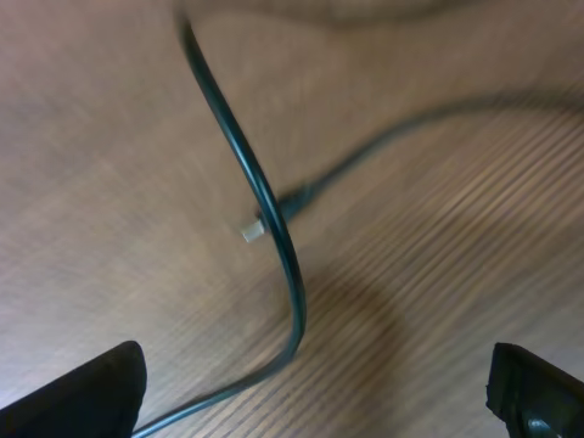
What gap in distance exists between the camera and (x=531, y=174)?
0.14m

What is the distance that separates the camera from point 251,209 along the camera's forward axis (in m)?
0.15

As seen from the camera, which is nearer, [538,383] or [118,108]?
[538,383]

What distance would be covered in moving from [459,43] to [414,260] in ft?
0.30

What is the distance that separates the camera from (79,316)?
0.477 ft

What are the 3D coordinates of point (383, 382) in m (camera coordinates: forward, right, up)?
(0.126, 0.030, -0.053)

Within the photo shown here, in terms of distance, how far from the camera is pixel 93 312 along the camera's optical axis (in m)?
0.14

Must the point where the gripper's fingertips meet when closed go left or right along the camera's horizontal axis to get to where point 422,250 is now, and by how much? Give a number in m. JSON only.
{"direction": "right", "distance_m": 0.038}

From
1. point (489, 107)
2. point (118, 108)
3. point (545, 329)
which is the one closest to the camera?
point (545, 329)

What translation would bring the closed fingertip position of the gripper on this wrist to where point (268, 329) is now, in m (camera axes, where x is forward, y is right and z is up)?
(0.041, -0.015, -0.003)

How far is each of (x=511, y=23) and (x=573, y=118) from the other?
4.7 centimetres

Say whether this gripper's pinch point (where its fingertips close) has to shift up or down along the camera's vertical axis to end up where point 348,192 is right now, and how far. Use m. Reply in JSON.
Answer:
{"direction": "up", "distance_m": 0.044}

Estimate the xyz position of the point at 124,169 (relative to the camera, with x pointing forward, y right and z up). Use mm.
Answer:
(158, -64, 19)

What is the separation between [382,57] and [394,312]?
0.10 m

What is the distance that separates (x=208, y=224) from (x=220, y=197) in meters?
0.01

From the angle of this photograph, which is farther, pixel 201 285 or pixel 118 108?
pixel 118 108

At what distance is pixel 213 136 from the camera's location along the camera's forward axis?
0.513 ft

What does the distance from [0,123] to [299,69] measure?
125 millimetres

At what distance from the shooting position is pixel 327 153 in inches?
5.84

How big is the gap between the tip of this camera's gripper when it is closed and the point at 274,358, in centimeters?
4.2

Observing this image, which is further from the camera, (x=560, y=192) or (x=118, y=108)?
(x=118, y=108)

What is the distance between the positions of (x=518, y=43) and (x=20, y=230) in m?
0.21

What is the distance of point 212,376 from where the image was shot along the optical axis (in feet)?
0.44

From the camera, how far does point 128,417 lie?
0.09 meters

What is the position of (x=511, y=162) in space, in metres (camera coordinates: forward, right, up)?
(0.138, 0.080, 0.021)

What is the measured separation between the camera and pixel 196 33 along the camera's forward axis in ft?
0.56

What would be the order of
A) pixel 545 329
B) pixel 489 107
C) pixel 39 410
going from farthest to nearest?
1. pixel 489 107
2. pixel 545 329
3. pixel 39 410
